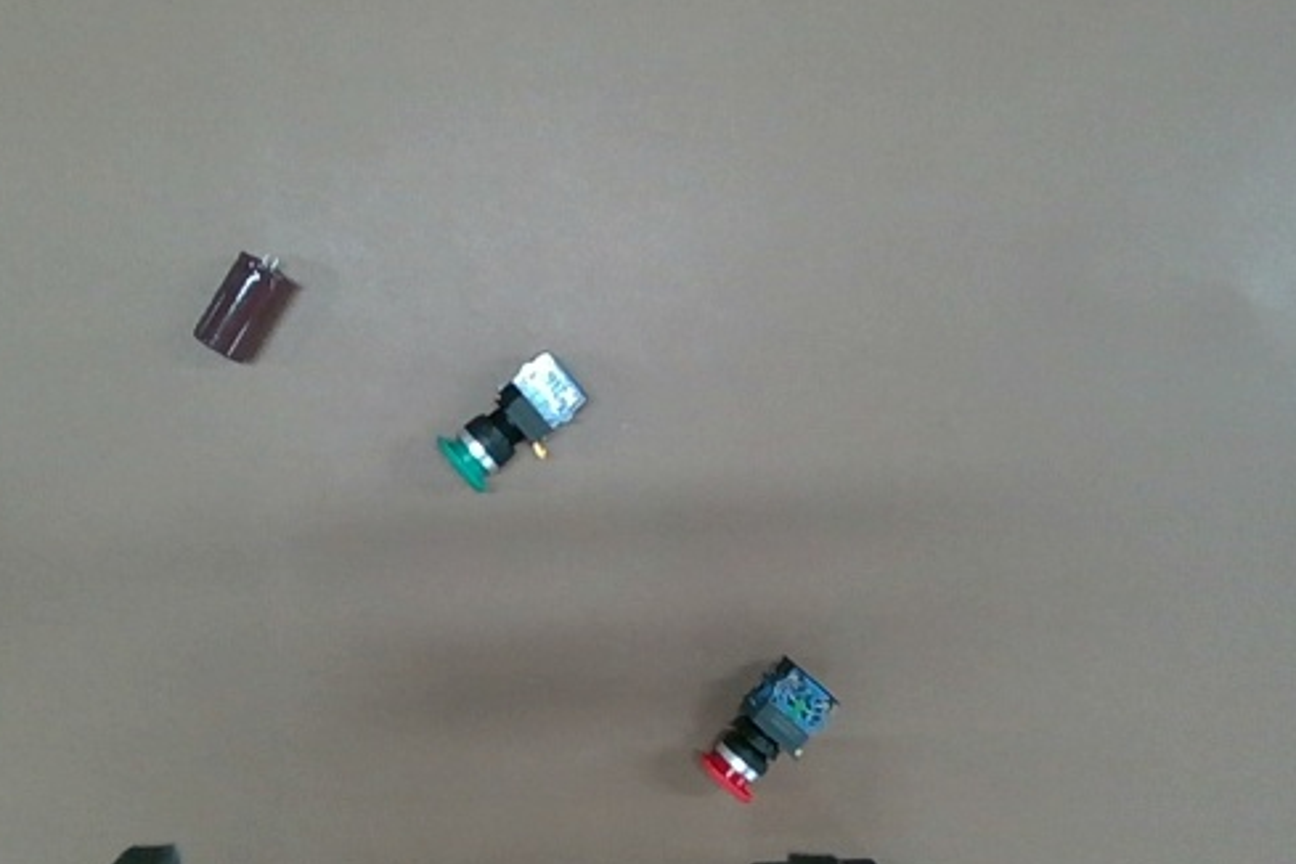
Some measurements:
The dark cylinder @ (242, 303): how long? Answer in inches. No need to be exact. 2 inches
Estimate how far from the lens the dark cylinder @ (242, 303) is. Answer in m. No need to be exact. 0.52 meters
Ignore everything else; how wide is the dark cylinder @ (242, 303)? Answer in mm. 33 millimeters
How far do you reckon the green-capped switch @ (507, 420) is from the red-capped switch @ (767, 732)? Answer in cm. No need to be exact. 22 centimeters
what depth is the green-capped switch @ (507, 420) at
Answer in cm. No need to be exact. 54 centimeters
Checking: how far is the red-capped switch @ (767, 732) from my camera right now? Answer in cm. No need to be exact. 56 centimeters
